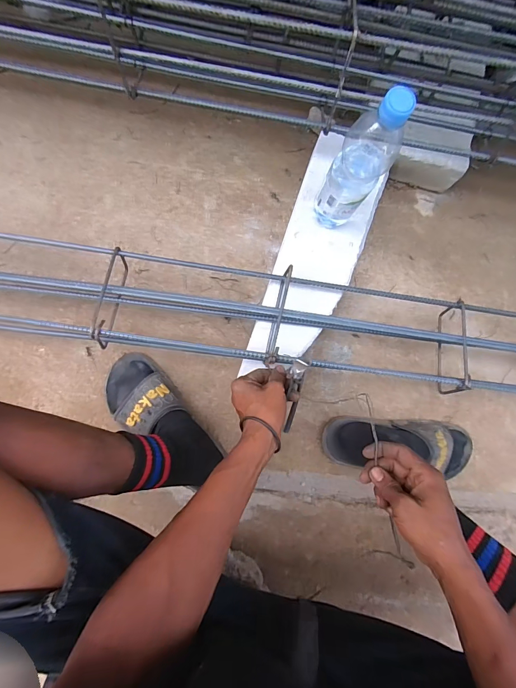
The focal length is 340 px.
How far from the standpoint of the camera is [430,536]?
0.335m

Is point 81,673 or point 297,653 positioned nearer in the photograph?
point 81,673

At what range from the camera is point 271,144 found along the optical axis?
2.207 feet

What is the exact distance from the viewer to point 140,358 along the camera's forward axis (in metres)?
0.592

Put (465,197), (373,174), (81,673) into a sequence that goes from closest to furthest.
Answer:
1. (81,673)
2. (373,174)
3. (465,197)

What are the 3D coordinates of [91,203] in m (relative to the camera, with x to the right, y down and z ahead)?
(-0.299, -0.253, 0.619)

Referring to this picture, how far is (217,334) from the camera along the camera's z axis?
0.613 metres

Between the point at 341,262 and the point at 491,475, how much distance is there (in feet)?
1.612

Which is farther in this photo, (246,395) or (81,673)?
(246,395)

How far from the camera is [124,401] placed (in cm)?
55.2

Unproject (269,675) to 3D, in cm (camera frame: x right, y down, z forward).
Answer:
(0.9, 27.0, 28.1)

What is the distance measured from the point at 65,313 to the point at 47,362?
0.290 ft

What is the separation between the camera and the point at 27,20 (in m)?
0.619

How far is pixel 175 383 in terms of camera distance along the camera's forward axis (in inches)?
24.00

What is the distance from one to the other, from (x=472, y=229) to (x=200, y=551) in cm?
74.0

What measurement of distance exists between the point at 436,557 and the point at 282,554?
1.067 ft

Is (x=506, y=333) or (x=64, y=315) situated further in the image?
(x=506, y=333)

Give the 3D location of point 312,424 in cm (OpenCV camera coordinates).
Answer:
(9.8, 14.6, 62.2)

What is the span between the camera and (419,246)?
2.224ft

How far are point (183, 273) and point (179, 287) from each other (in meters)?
0.025

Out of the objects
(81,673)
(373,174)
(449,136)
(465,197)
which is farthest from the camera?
(465,197)

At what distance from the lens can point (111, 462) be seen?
373 millimetres

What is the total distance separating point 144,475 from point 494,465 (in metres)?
0.630
